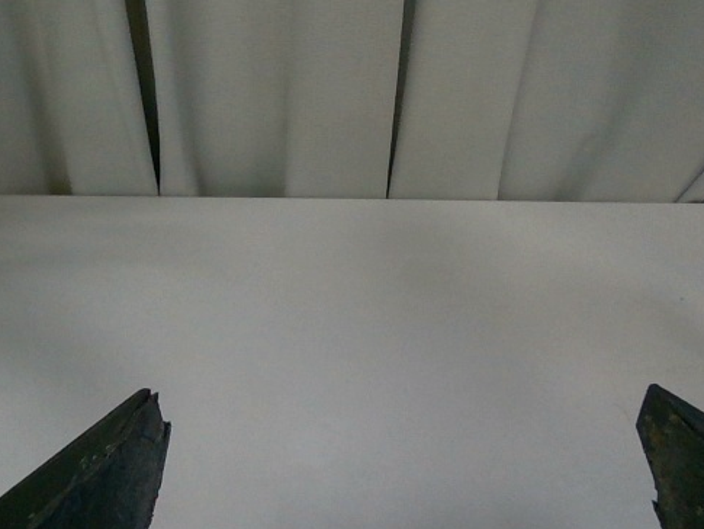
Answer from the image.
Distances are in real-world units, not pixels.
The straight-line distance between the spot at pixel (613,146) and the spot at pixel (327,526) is 0.447 m.
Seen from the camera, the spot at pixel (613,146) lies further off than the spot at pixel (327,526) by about 0.275 m.
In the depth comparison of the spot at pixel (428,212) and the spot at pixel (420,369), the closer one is the spot at pixel (420,369).
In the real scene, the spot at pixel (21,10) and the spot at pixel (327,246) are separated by 0.298 m, point to point.
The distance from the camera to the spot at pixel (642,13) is 0.477 m.
